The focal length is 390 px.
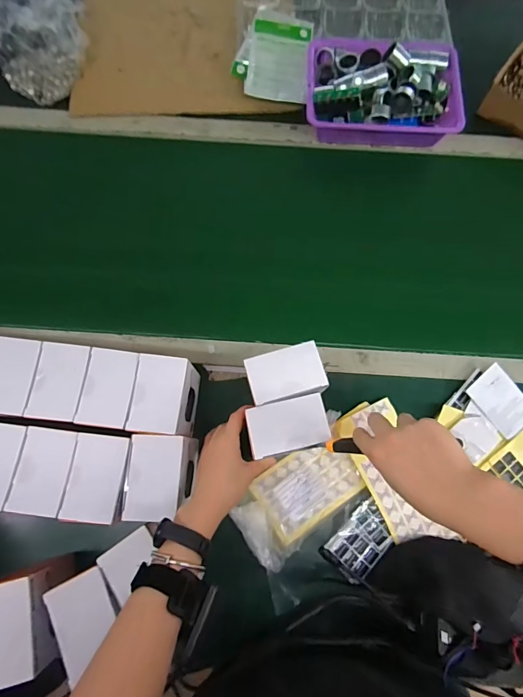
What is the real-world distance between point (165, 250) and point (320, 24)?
2.046 ft

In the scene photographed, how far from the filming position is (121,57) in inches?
30.63

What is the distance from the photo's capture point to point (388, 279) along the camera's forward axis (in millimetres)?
1169

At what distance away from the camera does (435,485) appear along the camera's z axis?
0.314 metres

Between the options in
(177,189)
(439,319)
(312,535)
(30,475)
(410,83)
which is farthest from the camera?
(439,319)

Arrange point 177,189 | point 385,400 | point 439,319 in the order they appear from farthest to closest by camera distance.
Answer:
point 439,319
point 177,189
point 385,400

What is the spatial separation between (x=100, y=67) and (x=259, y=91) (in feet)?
1.095

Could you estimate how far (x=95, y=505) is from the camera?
1.527 ft

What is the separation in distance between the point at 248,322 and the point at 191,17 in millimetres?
770

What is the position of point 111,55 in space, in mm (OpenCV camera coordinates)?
(-306, -598, 779)

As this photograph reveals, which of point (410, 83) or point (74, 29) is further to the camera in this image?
point (74, 29)

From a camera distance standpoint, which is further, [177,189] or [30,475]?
[177,189]

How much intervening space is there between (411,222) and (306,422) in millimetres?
797

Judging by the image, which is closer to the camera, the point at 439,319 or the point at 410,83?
the point at 410,83

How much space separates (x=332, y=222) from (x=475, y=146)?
0.434m

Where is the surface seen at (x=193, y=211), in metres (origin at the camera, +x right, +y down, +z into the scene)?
(-0.181, -0.369, 1.031)

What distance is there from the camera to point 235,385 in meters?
0.621

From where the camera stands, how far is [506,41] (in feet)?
2.814

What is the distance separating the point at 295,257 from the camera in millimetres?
1189

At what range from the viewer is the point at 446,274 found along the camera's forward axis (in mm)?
1074

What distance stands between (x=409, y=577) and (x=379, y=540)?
0.057 m

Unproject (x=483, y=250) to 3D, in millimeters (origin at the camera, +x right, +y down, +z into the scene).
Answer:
(577, -255, 989)

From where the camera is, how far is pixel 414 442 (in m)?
0.339
